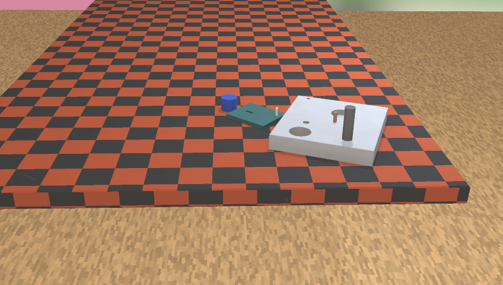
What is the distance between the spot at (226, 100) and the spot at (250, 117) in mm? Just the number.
62

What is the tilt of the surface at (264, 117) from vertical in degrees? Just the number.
90

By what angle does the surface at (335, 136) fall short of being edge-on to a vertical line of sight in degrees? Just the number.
90

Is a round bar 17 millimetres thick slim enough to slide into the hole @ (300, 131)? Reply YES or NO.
YES

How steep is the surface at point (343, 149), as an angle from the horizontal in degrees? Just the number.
89

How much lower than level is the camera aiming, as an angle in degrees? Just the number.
26

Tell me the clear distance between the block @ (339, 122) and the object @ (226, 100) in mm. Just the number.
104

